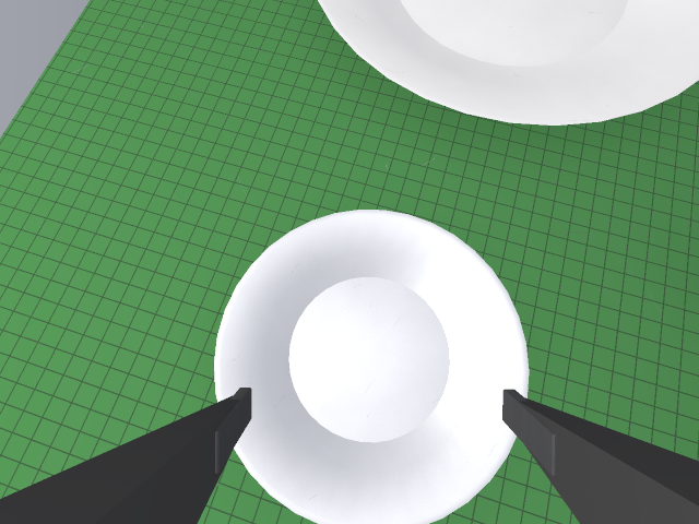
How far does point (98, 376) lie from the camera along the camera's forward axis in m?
0.190

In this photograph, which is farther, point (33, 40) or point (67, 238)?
point (33, 40)

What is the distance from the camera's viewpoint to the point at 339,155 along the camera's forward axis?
22.3 centimetres

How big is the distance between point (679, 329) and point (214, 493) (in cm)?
24.0

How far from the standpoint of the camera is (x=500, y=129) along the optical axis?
22.6cm

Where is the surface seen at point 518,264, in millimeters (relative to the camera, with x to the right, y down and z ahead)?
(90, 1, 203)

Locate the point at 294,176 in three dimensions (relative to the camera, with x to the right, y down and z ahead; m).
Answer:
(-0.032, -0.049, 0.220)

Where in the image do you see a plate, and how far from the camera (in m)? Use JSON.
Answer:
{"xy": [371, 369], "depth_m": 0.185}

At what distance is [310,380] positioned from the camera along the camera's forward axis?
0.184 metres

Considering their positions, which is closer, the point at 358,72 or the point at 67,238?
the point at 67,238

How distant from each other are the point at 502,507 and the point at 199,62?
29.8cm

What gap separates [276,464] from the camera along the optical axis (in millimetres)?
163

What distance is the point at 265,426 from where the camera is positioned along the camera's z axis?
170mm

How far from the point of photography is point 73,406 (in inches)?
7.34

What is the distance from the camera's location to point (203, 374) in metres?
0.190

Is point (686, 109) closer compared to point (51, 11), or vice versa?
point (686, 109)

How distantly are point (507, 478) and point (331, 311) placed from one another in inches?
4.40

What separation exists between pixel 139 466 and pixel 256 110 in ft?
0.668
